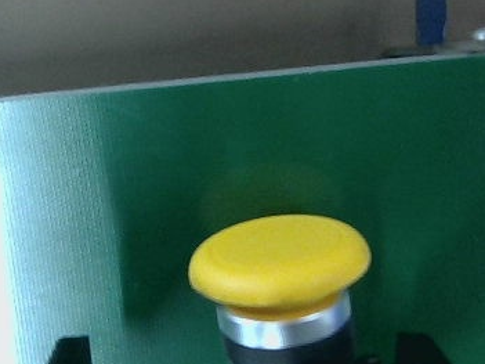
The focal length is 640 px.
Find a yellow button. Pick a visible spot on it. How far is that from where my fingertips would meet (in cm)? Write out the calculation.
Where the fingertips would meet: at (240, 361), depth ≈ 16.0 cm
Yellow button: at (278, 267), depth ≈ 13.8 cm
Ahead = object depth - fingertip depth = 13.8 - 16.0 = -2.2 cm
Right of the fingertips ≈ 0.6 cm
Down from the fingertips ≈ -2.8 cm
Straight-line distance = √(ahead² + right² + down²) = √((-2.2)² + 0.6² + (-2.8)²) = 3.6 cm
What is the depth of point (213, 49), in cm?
22.7
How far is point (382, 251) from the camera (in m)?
0.161
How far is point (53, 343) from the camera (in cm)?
16.9
